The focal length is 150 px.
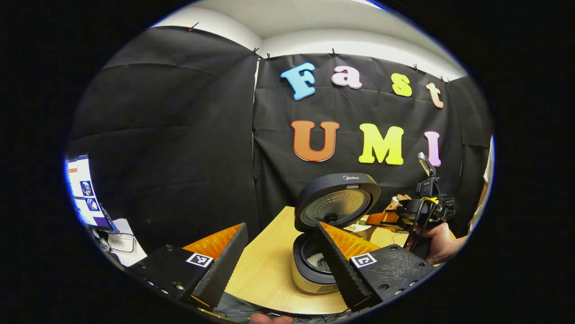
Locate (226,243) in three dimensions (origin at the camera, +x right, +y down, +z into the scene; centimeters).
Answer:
(-5.0, 7.4, 9.3)

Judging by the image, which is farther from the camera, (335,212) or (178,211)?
(178,211)

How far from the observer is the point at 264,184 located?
1.004m

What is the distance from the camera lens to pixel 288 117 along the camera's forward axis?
922mm

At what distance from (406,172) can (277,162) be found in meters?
0.880

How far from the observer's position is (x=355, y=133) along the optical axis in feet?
2.702

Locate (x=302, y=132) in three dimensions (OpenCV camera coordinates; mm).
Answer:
(96, -237, 907)

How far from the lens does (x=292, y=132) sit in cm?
92.7

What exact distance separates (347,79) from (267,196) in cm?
112.4

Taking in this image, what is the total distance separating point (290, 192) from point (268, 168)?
0.240 metres

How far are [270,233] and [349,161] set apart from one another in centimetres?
65.0

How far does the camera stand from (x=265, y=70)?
2.957 feet

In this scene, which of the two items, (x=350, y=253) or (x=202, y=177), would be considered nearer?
(x=350, y=253)

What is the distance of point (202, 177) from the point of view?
678mm

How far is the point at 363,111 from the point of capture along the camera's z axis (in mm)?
789

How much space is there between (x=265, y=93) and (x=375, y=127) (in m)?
0.803

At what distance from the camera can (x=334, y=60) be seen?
773 millimetres

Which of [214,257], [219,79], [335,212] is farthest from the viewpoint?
[219,79]

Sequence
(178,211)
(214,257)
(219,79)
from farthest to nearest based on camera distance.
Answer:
(219,79) → (178,211) → (214,257)

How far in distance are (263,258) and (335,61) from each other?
54.77 inches

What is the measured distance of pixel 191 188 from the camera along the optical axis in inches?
24.41

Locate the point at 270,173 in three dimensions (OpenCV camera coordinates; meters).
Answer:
(-0.118, 0.072, 0.983)
